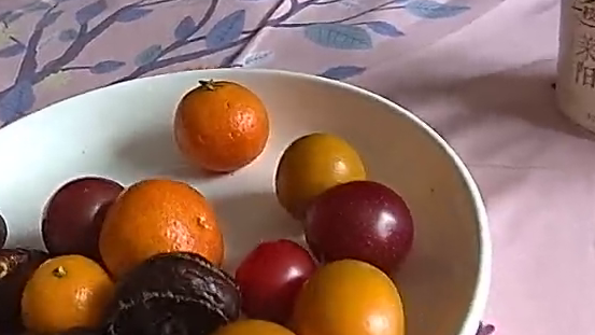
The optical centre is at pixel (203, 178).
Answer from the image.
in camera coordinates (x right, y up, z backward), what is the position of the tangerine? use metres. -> (0.006, 0.029, -0.300)
